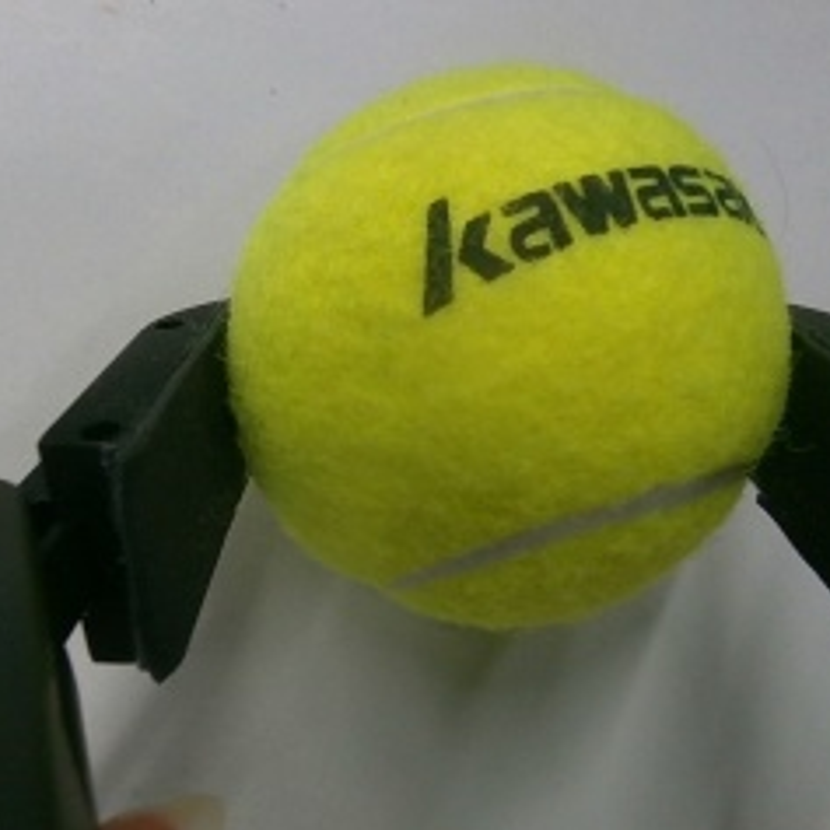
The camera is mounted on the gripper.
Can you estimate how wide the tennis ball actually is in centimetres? 5.7cm.
